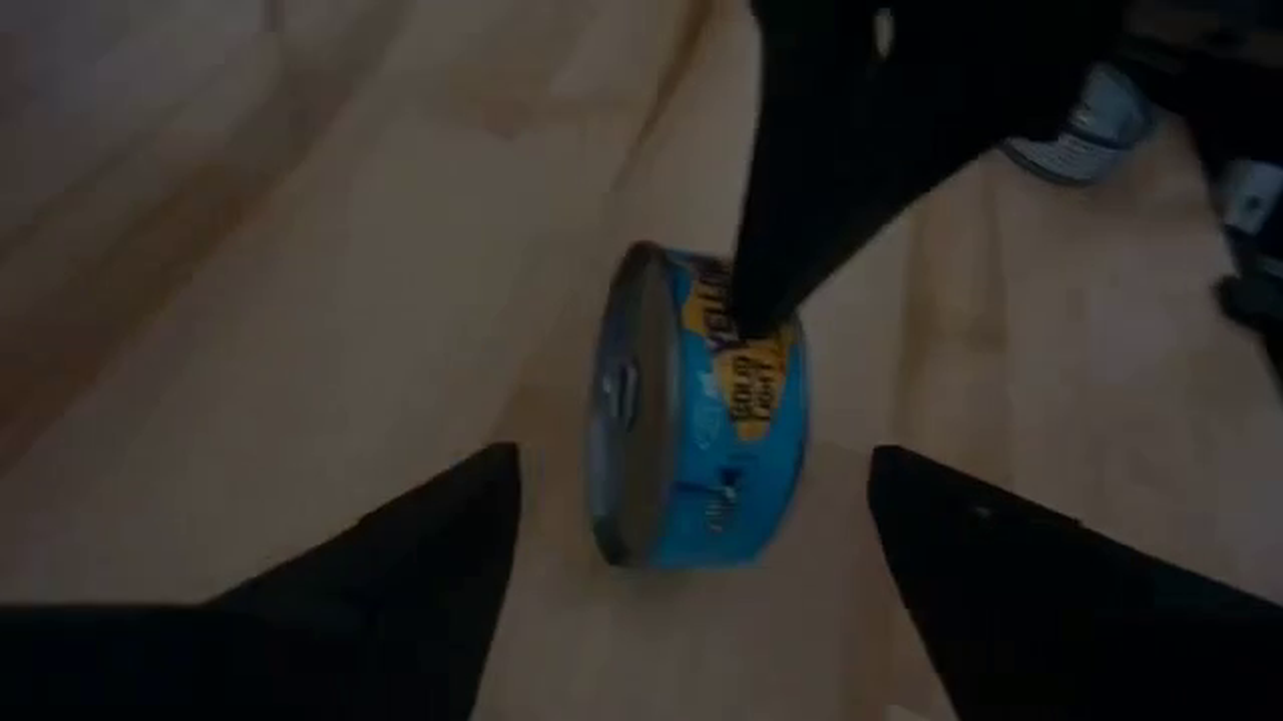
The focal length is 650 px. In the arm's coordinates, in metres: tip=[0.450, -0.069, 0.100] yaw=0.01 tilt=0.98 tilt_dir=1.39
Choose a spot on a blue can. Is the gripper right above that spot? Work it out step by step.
Blue can: pixel (696, 413)
Where the gripper would land: (637, 563)
Gap right in the image ≈ 0.003 m
Gap up in the image ≈ 0.020 m
Image right, in the arm's axes = (cos(yaw), sin(yaw)) = (cos(0.01), sin(0.01)) = (1.000, 0.010)
Image up, in the arm's axes = (-sin(yaw), cos(yaw)) = (-0.010, 1.000)
Move = gap right * image right + gap up * image up = 0.003 * (1.000, 0.010) + 0.020 * (-0.010, 1.000) = (0.003, 0.020) m
New position = tip + move = (0.450, -0.069) + (0.003, 0.020) = (0.453, -0.049) m
Distance to move = sqrt(0.003^2 + 0.020^2) = 0.02022 m
Lined up (within 0.02 m)? 0.02022 >= 0.02, so no
